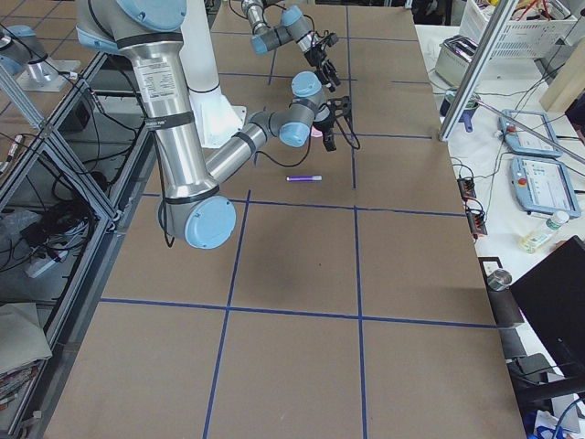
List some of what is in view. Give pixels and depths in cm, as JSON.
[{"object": "purple highlighter pen", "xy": [310, 178], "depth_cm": 131.4}, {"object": "white plastic crate", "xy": [532, 28], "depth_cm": 184.3}, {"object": "thin metal rod", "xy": [569, 154], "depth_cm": 149.3}, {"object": "black monitor", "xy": [551, 292], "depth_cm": 84.9}, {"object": "small metal cup", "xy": [500, 280], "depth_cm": 109.5}, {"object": "blue saucepan with lid", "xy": [473, 101], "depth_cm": 162.9}]
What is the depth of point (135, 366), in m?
0.93
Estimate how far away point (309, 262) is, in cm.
111.9
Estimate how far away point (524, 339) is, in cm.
106.5
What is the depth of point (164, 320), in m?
1.00
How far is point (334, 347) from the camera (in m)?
0.96
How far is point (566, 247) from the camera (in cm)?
79.3
